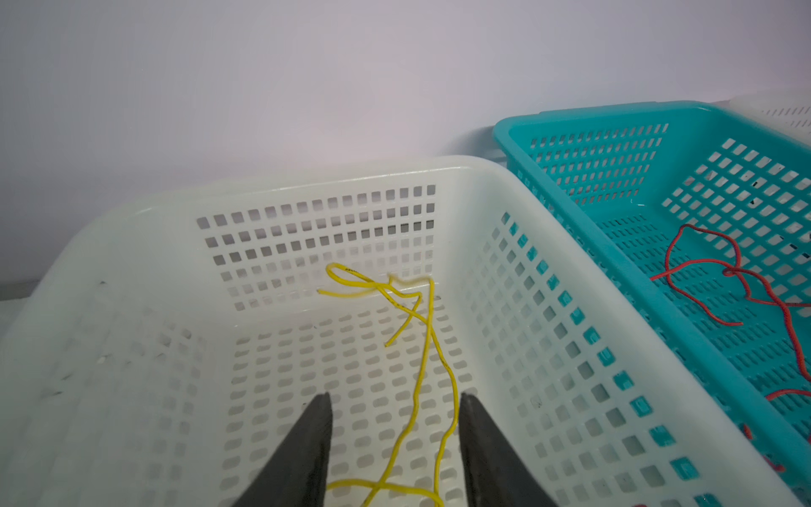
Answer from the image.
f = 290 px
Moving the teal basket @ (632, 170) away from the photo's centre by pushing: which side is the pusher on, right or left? left
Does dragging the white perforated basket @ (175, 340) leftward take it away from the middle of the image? yes
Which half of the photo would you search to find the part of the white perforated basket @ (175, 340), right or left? left
